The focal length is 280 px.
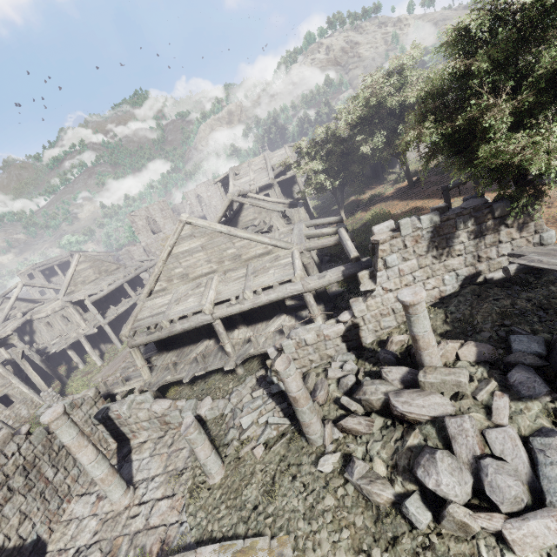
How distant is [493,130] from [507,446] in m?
6.70

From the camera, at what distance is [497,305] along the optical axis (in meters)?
7.98

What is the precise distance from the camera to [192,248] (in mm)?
13617

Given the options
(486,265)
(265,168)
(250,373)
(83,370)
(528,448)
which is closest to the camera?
(528,448)

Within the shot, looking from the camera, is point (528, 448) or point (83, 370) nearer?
point (528, 448)

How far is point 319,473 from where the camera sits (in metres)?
7.11

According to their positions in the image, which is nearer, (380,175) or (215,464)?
(215,464)

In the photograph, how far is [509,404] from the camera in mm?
5746

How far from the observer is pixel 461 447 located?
5.43m

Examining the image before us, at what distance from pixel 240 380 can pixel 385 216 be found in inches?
516

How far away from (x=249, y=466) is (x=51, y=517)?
7066 mm

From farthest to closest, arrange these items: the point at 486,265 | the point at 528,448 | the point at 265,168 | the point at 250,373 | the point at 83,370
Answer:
the point at 265,168, the point at 83,370, the point at 250,373, the point at 486,265, the point at 528,448

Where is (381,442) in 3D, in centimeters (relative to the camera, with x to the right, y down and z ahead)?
(250, 398, 675)

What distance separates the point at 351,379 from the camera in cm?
844

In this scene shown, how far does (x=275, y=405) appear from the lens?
9430mm

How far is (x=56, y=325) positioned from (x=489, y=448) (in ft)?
105

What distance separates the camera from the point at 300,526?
6.34 metres

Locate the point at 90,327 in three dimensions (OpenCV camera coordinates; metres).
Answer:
(-15.79, 4.12, 23.34)

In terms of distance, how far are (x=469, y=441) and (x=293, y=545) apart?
4371 mm

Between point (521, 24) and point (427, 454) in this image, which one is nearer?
point (427, 454)

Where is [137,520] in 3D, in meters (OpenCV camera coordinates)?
(-4.28, 7.34, 8.43)

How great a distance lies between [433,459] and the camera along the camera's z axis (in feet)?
17.7

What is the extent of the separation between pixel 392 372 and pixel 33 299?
4352 cm
